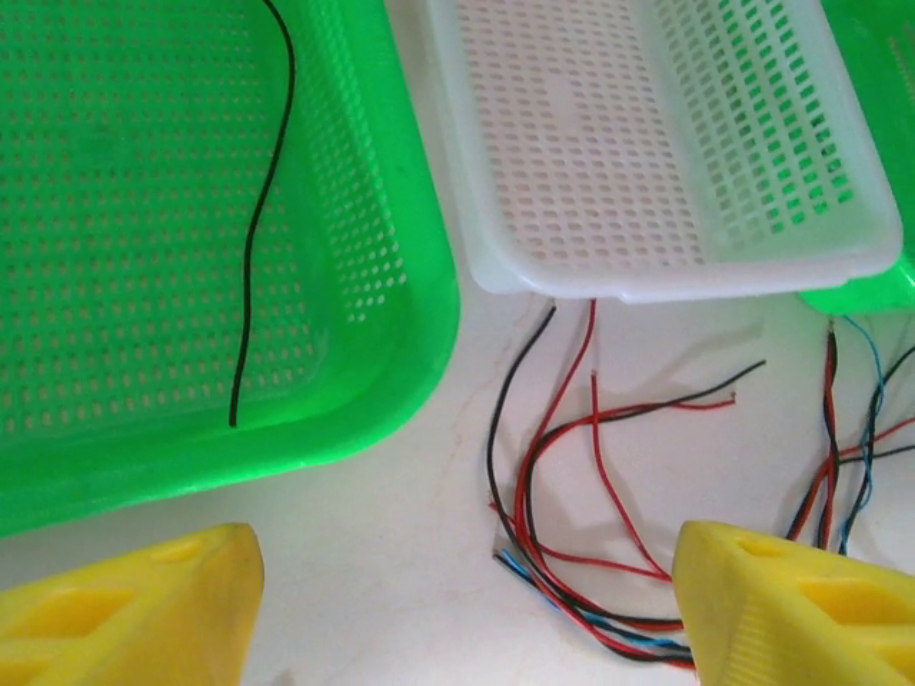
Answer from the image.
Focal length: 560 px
If the goal is to move the gripper toward the green basket at pixel column 140, row 106, is the correct sideways direction left or right? -> left
For a robot that picked up the green basket at pixel column 140, row 106, which way would it carry it to reach the white basket at pixel column 649, row 150, left or right in the frame? -> right
For the gripper to avoid the white basket at pixel column 649, row 150, is the correct image-space direction down or up? -> down
